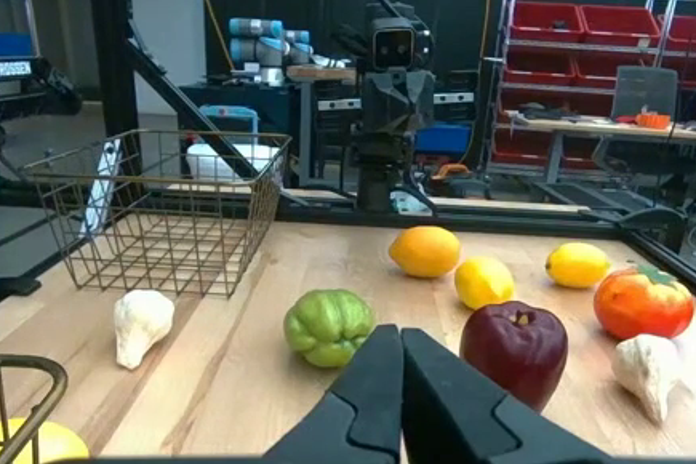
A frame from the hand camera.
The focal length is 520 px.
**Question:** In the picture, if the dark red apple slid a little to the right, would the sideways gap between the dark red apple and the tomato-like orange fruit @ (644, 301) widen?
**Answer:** no

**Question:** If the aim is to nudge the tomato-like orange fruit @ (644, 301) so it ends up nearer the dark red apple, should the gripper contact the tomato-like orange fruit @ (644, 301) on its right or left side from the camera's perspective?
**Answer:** right

